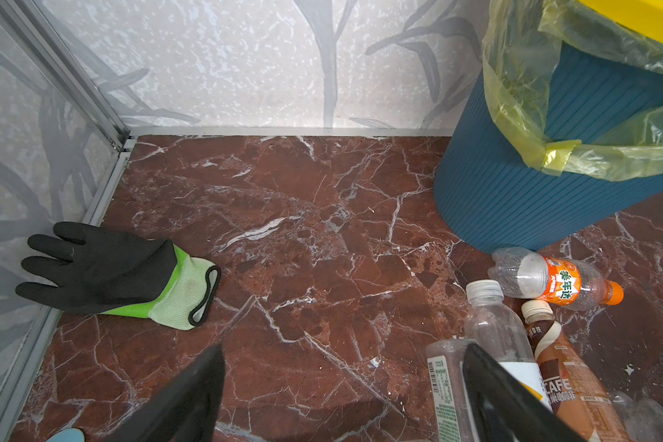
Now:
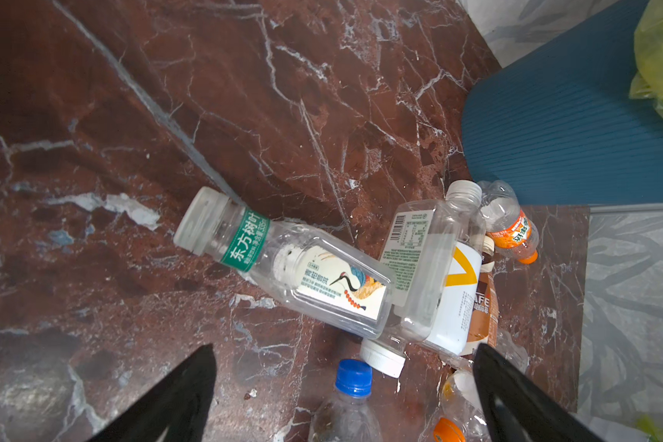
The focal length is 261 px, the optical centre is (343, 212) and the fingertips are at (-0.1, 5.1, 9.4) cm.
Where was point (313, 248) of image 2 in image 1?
out of view
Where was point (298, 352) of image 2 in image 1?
out of view
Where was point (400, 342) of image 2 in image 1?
out of view
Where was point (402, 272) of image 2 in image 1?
[453, 435]
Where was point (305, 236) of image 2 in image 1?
out of view
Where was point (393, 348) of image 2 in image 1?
out of view
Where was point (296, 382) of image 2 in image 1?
out of view
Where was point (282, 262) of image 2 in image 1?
out of view
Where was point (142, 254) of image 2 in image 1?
out of view
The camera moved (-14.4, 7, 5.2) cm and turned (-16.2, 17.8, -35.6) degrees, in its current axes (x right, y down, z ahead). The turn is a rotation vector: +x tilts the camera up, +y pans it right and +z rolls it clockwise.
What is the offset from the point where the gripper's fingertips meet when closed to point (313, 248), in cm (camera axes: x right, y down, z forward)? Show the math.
Match in image 1: out of view, so can't triangulate
Estimated depth ≈ 18.2 cm
Right of the camera ≈ -2.1 cm
Down from the camera ≈ 2.3 cm
Offset = (right, down, depth) − fingertips = (-2.1, 2.3, 18.2) − (-0.1, 5.1, 9.4) = (-2.0, -2.8, 8.8) cm
Between the fingers? no
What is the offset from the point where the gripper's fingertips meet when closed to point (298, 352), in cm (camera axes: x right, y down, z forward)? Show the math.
Match in image 1: out of view, so can't triangulate
Estimated depth ≈ 23.0 cm
Right of the camera ≈ -4.0 cm
Down from the camera ≈ 11.6 cm
Offset = (right, down, depth) − fingertips = (-4.0, 11.6, 23.0) − (-0.1, 5.1, 9.4) = (-3.9, 6.5, 13.6) cm
Between the fingers? no
